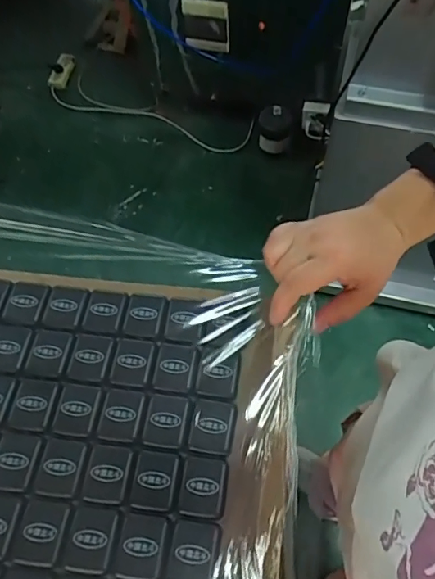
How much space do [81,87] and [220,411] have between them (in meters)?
1.63

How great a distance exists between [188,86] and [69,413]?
137.4cm

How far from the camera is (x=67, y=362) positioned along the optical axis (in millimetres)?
430

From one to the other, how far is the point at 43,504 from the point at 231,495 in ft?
0.47

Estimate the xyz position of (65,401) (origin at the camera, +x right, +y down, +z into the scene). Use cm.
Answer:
(-12.8, 9.4, 41.4)

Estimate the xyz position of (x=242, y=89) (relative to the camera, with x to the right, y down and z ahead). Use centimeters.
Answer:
(8.1, -65.3, 151.1)

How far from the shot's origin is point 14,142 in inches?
68.19

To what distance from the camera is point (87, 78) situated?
1681mm

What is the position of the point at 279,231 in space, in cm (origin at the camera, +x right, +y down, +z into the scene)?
(5.3, -4.9, 39.2)

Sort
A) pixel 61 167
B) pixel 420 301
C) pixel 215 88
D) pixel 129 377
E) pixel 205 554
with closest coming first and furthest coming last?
pixel 205 554, pixel 129 377, pixel 420 301, pixel 215 88, pixel 61 167

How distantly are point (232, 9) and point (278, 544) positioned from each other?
1314 millimetres

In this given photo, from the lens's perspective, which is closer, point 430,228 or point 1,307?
point 430,228

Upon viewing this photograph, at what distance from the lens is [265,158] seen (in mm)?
1642

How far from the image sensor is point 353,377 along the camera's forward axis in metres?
1.42

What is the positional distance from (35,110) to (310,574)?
169.7 centimetres

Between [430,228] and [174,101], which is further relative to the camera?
[174,101]

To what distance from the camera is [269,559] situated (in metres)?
0.35

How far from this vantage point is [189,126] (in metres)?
1.69

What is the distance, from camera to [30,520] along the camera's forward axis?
375mm

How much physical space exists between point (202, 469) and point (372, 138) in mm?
1171

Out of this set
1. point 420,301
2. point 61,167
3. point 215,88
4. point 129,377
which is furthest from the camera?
point 61,167

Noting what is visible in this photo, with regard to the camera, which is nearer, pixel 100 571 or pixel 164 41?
pixel 100 571

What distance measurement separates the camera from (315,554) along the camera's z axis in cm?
107.6
